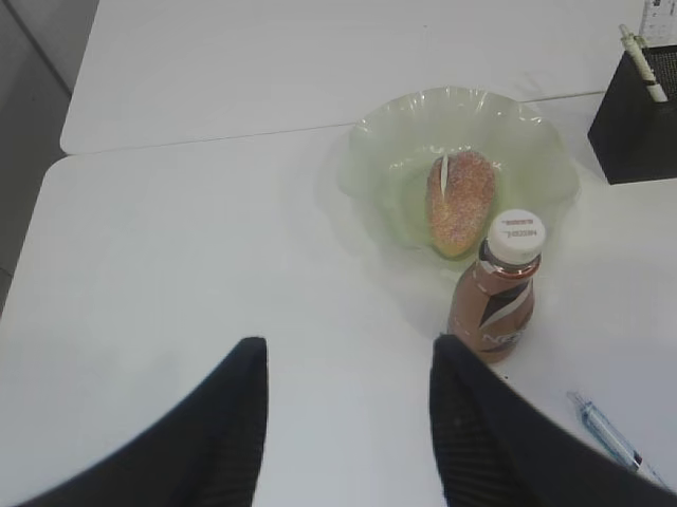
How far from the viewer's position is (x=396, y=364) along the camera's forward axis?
43.9cm

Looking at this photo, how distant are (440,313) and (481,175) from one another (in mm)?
128

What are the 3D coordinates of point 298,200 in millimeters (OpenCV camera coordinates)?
(-43, -39, 549)

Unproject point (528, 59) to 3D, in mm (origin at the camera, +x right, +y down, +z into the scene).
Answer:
(231, -217, 642)

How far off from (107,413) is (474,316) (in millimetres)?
312

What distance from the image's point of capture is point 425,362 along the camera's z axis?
0.44m

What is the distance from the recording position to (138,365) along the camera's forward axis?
0.46 m

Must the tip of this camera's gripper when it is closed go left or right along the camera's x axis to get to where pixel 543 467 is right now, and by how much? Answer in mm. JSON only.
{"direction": "right", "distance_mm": 25}

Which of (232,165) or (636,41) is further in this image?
(232,165)

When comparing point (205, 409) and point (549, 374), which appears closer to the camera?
point (205, 409)

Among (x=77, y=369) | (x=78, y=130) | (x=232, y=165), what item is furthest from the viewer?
(x=78, y=130)

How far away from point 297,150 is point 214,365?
0.26 m

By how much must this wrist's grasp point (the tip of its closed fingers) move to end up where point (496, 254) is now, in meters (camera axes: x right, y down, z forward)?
(0.094, -0.021, 0.199)

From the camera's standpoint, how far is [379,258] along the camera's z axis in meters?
0.50

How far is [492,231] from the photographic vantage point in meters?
0.32

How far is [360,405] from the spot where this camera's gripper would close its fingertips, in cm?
32.0

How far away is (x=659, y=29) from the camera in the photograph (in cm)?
47.2

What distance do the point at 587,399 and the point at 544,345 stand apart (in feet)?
0.17

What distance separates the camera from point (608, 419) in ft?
1.32

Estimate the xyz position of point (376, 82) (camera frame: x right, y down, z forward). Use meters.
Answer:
(0.045, -0.190, 0.643)

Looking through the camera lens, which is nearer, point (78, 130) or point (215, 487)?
point (215, 487)

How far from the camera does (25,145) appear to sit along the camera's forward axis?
1145 millimetres

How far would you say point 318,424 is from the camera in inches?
16.43

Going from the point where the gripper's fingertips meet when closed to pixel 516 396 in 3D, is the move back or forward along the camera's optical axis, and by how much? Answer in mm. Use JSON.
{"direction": "back", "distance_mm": 29}

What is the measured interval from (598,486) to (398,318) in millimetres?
400

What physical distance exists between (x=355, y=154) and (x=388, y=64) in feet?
0.65

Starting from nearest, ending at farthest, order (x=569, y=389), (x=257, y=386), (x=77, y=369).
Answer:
(x=257, y=386), (x=569, y=389), (x=77, y=369)
